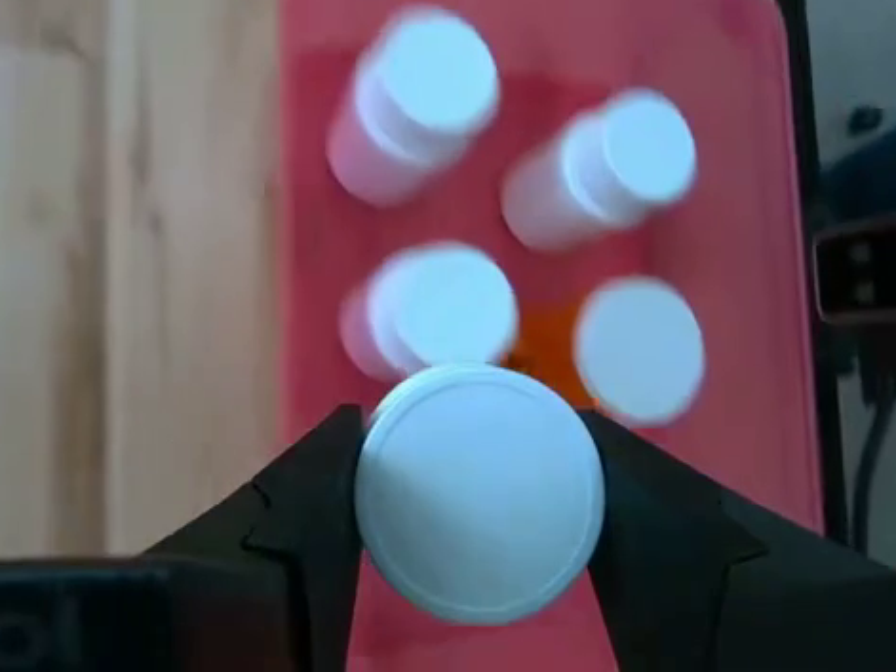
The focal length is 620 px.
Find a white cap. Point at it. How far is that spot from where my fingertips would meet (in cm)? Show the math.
Where the fingertips would meet: at (478, 442), depth ≈ 11.0 cm
White cap: at (387, 486), depth ≈ 8.5 cm
Forward = object depth - fingertip depth = 8.5 - 11.0 = -2.5 cm
Right of the fingertips ≈ -1.5 cm
Down from the fingertips ≈ 0.2 cm
Distance = √(forward² + right² + down²) = √((-2.5)² + (-1.5)² + 0.2²) = 2.9 cm
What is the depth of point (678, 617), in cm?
7.2
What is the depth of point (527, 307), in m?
0.259
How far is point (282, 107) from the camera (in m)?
0.234
